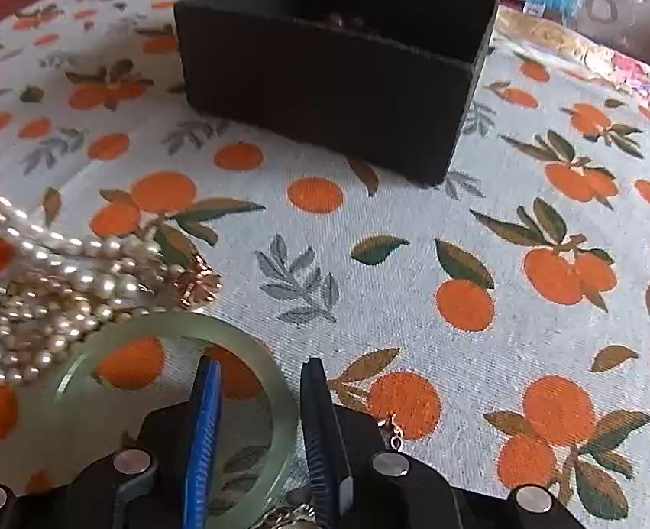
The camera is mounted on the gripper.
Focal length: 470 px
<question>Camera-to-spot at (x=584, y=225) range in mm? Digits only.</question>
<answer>186</answer>
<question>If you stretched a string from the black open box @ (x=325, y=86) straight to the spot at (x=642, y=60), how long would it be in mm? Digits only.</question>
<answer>2078</answer>
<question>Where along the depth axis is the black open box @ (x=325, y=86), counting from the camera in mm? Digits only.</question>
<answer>177</answer>
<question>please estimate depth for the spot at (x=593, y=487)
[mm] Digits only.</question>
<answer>116</answer>
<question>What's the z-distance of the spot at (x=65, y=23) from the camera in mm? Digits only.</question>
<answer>295</answer>
